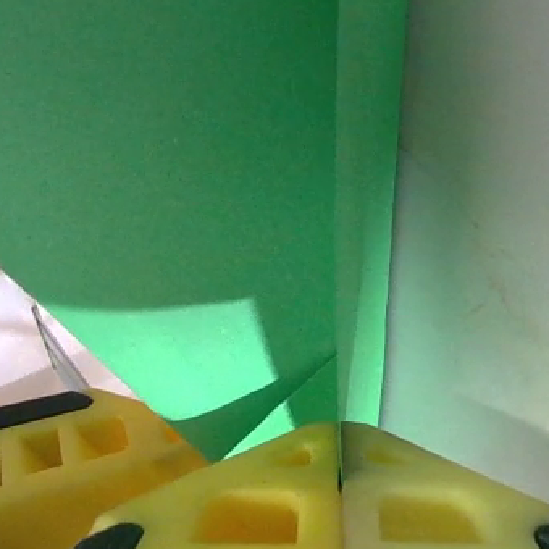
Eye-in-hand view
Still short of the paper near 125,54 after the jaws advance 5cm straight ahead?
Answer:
No
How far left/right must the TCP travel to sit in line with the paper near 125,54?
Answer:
34mm to the left
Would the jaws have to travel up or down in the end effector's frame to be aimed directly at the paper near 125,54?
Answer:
Up
